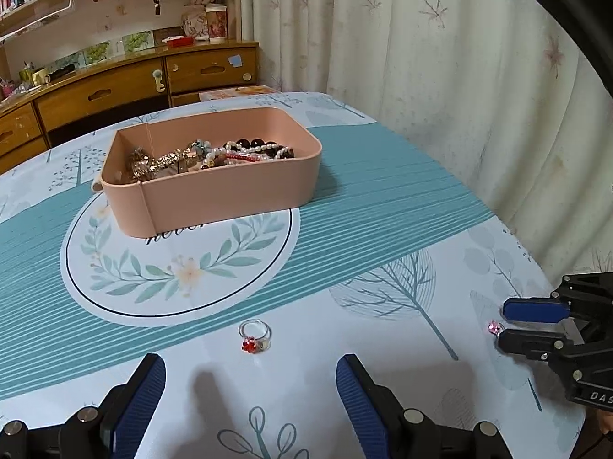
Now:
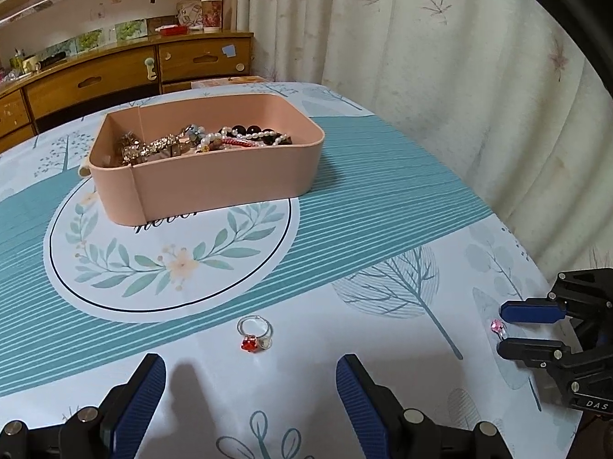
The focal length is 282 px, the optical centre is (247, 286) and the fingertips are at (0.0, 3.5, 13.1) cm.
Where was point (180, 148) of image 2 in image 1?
[187, 163]
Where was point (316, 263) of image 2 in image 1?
[314, 269]
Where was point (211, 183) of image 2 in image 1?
[216, 197]
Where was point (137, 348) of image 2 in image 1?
[147, 349]
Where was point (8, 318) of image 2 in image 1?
[27, 323]
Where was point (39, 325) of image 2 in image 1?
[56, 329]
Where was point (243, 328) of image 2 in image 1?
[244, 331]
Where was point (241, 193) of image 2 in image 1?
[244, 205]
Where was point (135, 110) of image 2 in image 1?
[144, 127]
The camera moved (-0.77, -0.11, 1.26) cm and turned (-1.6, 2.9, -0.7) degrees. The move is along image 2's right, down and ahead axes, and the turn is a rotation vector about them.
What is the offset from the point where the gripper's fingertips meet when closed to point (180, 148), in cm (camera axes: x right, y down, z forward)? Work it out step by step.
In image 1: (187, 163)
Lens distortion: too large to triangulate
Depth ≈ 22.0 cm
Right of the camera ≈ -5.8 cm
Down from the camera ≈ -12.1 cm
From the fingertips = (right, down, depth) − fingertips = (-5.8, -12.1, 22.0) − (0.0, 3.5, 13.1) = (-5.8, -15.6, 8.9) cm
Between the fingers? no
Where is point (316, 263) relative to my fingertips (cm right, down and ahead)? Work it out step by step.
In image 1: (314, 269)
Lens distortion: small
Corrected for the turn = (314, 269) rotated by (1.6, -2.9, 0.7) degrees = (299, 262)
Disparity in x = 299 − 316 = -17 px
Pixels from centre = 299 − 247 = 52 px
Depth = (focal length × move right − pixels from centre × move ahead) / disparity = (282 × (-0.77) − 52 × 1.26) / (-17) = (-217.14 − 65.52) / (-17) = -282.66 / (-17) = 16.6 cm
Right of the camera = (x − centre x) × depth / focal length = (316 − 247) × 16.6 / 282 = 4.1 cm
Down from the camera = (y − centre y) × depth / focal length = (263 − 286) × 16.6 / 282 = -1.4 cm
From the fingertips = (right, down, depth) − fingertips = (4.1, -1.4, 16.6) − (0.0, 3.5, 13.1) = (4.1, -4.9, 3.5) cm
Between the fingers? no
